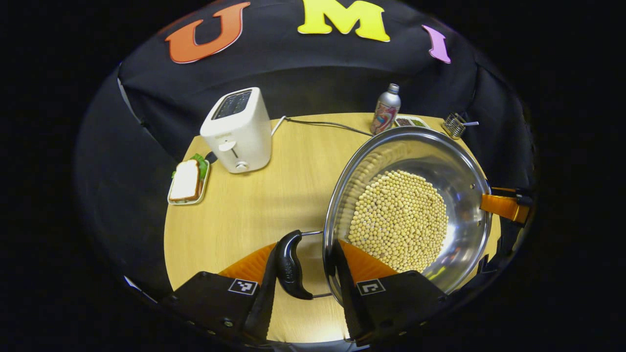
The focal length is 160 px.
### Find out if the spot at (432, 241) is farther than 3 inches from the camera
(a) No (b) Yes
(b) Yes

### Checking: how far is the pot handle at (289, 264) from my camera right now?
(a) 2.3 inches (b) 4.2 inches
(b) 4.2 inches

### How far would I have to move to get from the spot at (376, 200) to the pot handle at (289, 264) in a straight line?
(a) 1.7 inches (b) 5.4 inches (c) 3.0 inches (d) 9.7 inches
(b) 5.4 inches

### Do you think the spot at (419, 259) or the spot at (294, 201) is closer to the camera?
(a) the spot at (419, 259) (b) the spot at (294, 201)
(a) the spot at (419, 259)

